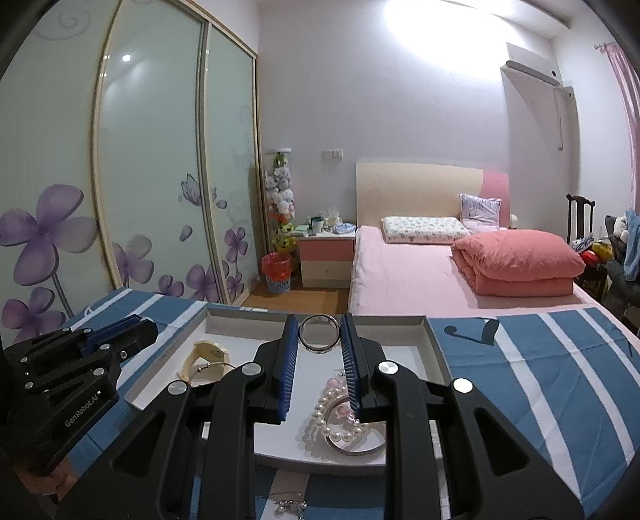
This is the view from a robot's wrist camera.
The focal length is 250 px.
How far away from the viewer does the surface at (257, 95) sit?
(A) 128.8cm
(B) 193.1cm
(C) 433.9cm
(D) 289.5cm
B
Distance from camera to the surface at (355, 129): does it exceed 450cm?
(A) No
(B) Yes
A
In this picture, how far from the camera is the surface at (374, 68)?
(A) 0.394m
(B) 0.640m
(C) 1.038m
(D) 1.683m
D
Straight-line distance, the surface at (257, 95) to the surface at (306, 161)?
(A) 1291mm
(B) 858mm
B
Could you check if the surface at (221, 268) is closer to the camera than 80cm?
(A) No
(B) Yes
A
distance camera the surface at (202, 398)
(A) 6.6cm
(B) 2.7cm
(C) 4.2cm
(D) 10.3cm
A
